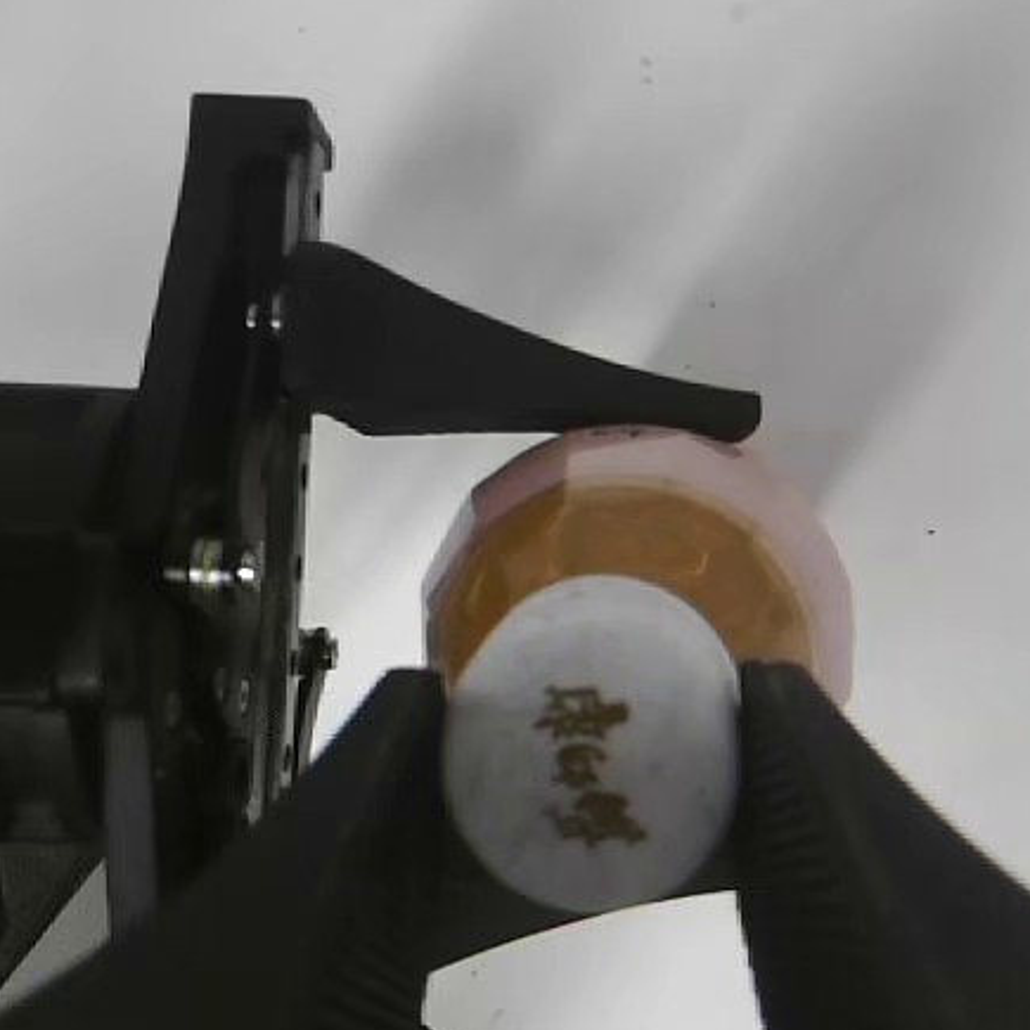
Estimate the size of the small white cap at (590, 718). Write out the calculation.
Physical size ~ 3.2 cm
Edge pixels: (590, 576), (590, 912)
Size in the image = 912 - 576 = 336 px
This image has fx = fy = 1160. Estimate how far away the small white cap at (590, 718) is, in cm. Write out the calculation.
Distance from the camera = focal length * physical size / size in the image = 1160 * 3.2 / 336 = 11.0 cm
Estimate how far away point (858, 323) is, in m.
0.32
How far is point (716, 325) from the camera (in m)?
0.32
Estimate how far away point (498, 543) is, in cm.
15.7
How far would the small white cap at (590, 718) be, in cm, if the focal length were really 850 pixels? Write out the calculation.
Distance from the camera = focal length * physical size / size in the image = 850 * 3.2 / 336 = 8.1 cm
